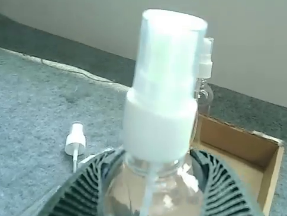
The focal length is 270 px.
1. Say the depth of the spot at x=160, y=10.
46.3 cm.
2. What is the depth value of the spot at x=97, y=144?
34.2 cm.
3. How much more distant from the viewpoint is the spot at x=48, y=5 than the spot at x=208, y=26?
15.0 cm.
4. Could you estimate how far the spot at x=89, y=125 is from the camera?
37.1 cm.
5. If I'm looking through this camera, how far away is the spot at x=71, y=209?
8.7 cm.
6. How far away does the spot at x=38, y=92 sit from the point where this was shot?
42.8 cm.
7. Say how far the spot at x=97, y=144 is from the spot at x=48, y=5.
38.5 cm.
